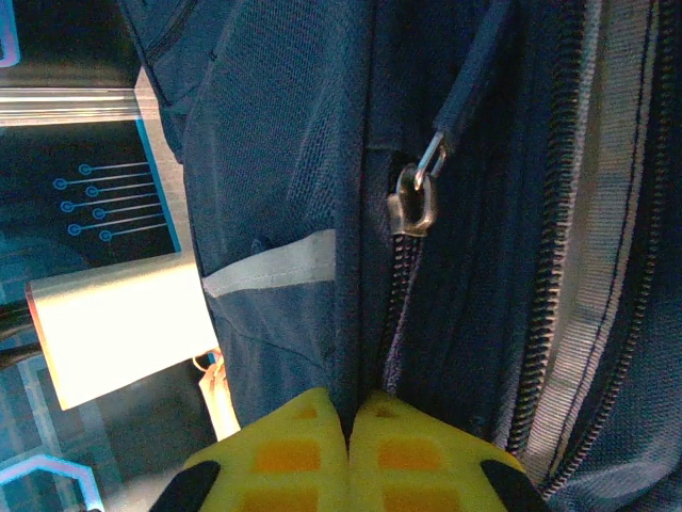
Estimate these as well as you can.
<question>How far do you reckon point (115, 142) is from point (98, 81)?
(A) 7 inches
(B) 12 inches
(C) 4 inches</question>
<answer>C</answer>
<question>Relative to the camera, is point (115, 142) farther off than point (79, 42)?
(A) No
(B) Yes</question>
<answer>B</answer>
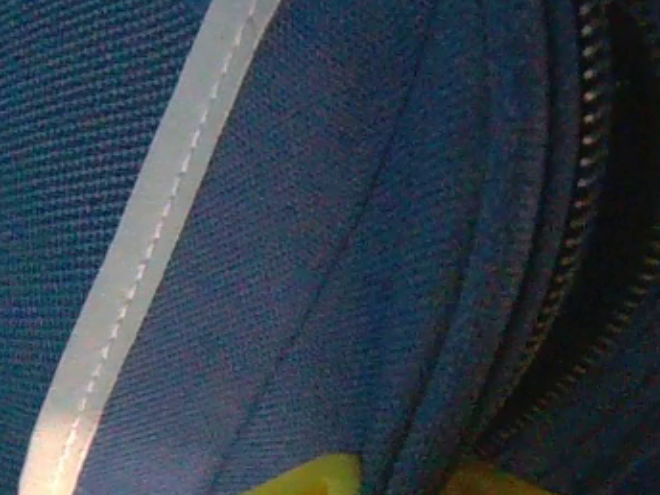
<question>How far do you reckon point (223, 430) is from point (643, 292)?
(A) 3 inches
(B) 10 inches
(C) 20 inches
(D) 5 inches</question>
<answer>A</answer>
<question>Relative to the camera, is point (643, 292) farther off than point (70, 386)?
(A) Yes
(B) No</question>
<answer>B</answer>
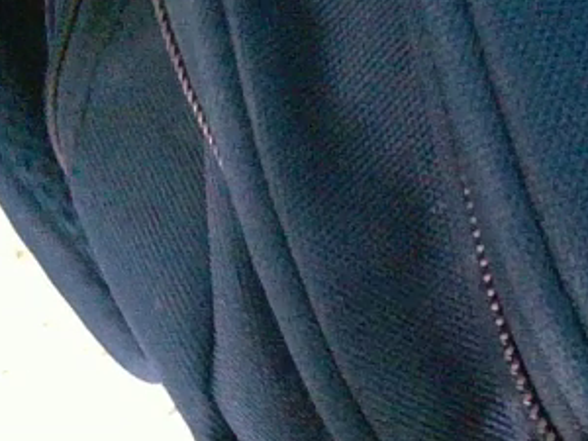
<question>How far do you reckon point (287, 224) is from point (224, 310)? A rough figure will do.</question>
<answer>1 inch</answer>
<question>Relative to the camera, is point (396, 416) farther off than point (151, 430)?
(A) Yes
(B) No</question>
<answer>B</answer>
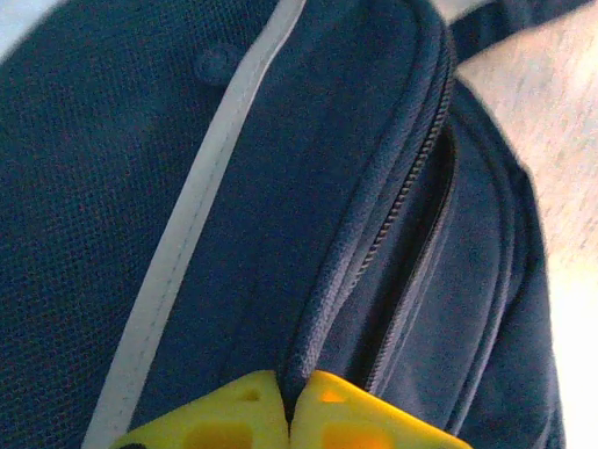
<question>How far do you reckon point (108, 132) is from point (186, 99)? A rough figure will do.</question>
<answer>1 inch</answer>
<question>Relative to the camera, is point (186, 99) farther off than point (314, 89)?
(A) Yes
(B) No</question>
<answer>A</answer>
